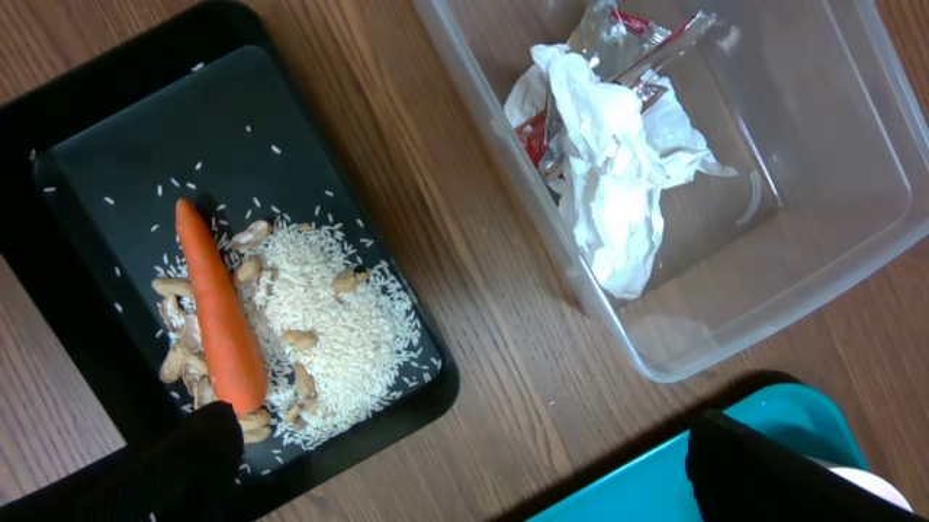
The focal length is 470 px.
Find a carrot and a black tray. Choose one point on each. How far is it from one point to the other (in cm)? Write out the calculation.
Carrot: pixel (230, 342), depth ≈ 28.1 cm
Black tray: pixel (140, 116), depth ≈ 29.2 cm
Difference across the image ≈ 15.3 cm
Depth difference = 29.2 − 28.1 = 1.1 cm
Straight-line distance = √(difference across the image² + depth difference²) = √(15.3² + 1.1²) = 15.3 cm
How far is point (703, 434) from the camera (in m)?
0.091
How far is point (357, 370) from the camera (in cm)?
30.7
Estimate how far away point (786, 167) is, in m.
0.314
